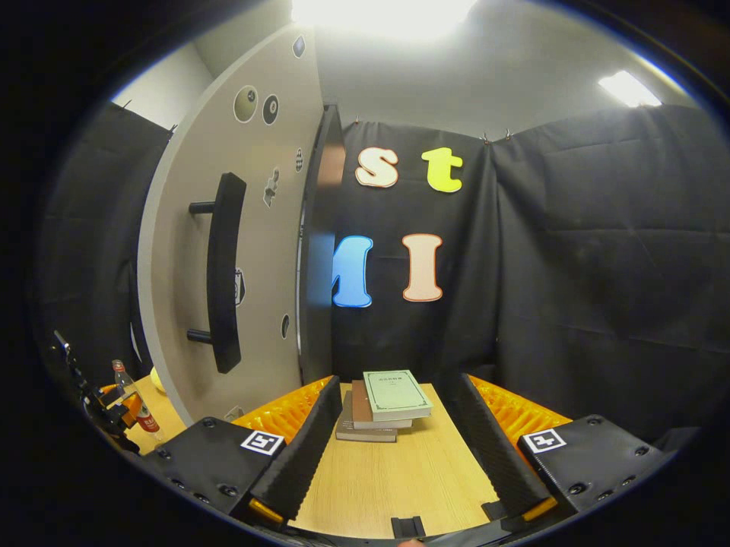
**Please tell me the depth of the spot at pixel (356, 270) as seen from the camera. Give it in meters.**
0.871 m.

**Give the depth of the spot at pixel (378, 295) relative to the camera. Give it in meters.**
0.876 m.

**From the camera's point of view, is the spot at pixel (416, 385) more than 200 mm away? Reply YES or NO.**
YES.

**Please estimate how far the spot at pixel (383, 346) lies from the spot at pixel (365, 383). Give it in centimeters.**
24.2 cm.

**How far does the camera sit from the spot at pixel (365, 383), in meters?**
0.653 m.

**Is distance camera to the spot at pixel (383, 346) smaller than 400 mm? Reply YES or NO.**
NO.

